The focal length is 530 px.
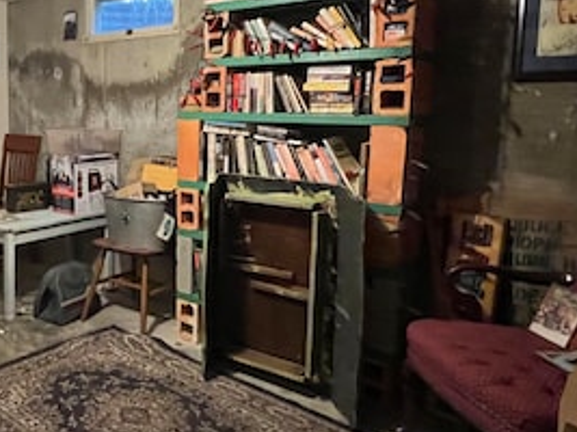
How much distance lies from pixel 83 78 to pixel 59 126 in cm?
48

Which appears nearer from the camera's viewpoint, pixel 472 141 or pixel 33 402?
pixel 33 402

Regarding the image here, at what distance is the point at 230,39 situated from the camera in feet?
9.05

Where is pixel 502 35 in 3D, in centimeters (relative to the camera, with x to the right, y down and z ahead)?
(87, -81, 265)

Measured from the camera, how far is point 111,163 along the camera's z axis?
3566mm

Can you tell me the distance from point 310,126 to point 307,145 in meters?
0.27

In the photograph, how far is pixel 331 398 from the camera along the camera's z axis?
2.63 meters

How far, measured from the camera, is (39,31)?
12.7ft

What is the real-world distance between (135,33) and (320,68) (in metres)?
1.54

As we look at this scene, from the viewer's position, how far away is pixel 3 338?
9.05 ft

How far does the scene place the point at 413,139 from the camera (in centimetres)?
259

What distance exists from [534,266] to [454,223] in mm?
334

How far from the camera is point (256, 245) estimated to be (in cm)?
269

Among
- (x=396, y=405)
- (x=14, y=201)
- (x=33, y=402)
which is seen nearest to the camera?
(x=33, y=402)

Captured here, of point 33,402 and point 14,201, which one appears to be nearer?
point 33,402

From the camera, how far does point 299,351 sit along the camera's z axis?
2713 millimetres

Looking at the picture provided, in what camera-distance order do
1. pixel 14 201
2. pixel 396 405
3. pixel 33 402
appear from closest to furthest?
pixel 33 402, pixel 396 405, pixel 14 201

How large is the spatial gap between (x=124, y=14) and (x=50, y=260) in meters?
2.04

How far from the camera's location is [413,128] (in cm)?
256

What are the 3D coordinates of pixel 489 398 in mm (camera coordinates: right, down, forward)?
(530, 517, 1853)

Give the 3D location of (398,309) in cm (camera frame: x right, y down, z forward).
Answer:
(42, 40, 264)

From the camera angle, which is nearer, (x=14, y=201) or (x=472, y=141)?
(x=472, y=141)

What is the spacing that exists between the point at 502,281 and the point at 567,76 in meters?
0.89
